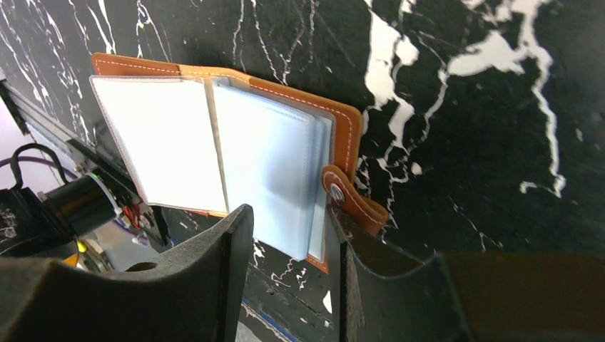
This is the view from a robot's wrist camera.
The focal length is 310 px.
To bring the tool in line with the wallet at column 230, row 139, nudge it left.
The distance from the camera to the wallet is 16.0 centimetres.
